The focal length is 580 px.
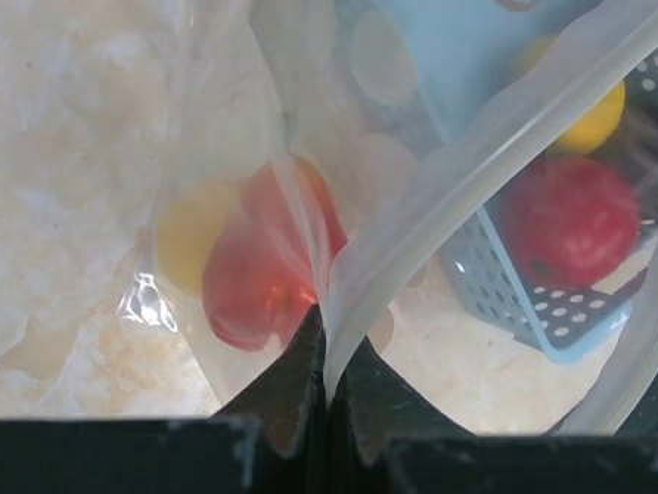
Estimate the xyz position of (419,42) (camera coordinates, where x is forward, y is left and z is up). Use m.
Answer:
(0.353, -0.056, 0.126)

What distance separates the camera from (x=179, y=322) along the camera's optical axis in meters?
0.320

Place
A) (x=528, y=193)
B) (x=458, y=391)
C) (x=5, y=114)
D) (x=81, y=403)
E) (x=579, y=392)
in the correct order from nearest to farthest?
(x=5, y=114) < (x=81, y=403) < (x=528, y=193) < (x=458, y=391) < (x=579, y=392)

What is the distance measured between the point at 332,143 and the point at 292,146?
2.4cm

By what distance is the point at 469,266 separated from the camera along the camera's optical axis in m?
0.339

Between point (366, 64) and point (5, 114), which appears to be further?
point (366, 64)

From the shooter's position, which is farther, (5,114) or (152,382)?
(152,382)

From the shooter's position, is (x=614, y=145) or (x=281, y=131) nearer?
(x=281, y=131)

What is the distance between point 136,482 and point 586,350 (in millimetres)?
321

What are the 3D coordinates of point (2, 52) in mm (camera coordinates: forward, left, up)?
(282, 161, 96)

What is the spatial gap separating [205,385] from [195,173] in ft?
0.394

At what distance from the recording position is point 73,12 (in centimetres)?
29.2

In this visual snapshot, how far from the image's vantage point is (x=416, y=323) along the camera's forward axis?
1.224 feet

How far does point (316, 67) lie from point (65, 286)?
7.21 inches

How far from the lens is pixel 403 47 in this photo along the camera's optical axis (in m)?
0.350

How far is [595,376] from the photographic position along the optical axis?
1.405 ft

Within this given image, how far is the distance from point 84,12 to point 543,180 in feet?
0.874

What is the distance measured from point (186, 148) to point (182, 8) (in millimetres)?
75

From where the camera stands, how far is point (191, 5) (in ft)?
1.022

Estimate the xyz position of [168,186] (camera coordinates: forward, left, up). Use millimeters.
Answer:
(314, 87, 33)

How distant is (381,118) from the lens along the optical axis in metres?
0.346

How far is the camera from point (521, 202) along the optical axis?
33.4cm

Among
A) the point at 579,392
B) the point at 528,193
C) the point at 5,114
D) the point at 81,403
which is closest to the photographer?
the point at 5,114
